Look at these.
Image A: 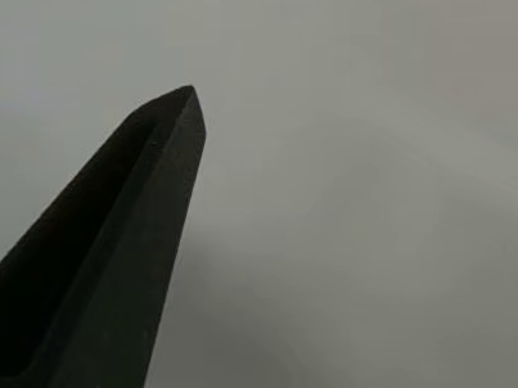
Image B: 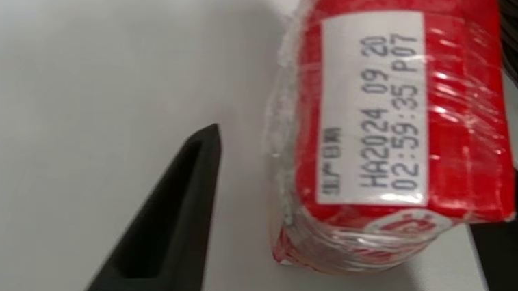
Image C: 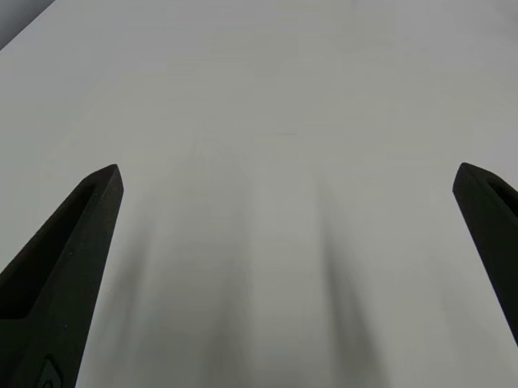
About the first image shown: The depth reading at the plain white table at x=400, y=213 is 25.8 cm.
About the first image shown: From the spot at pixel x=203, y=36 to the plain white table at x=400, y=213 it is 10.7 cm.
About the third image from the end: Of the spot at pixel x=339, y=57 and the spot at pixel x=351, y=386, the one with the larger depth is the spot at pixel x=339, y=57.
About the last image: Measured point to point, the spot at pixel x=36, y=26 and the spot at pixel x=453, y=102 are 43.0 cm apart.
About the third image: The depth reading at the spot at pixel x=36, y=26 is 47.5 cm.
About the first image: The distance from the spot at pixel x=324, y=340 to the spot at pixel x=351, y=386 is 1.6 cm.
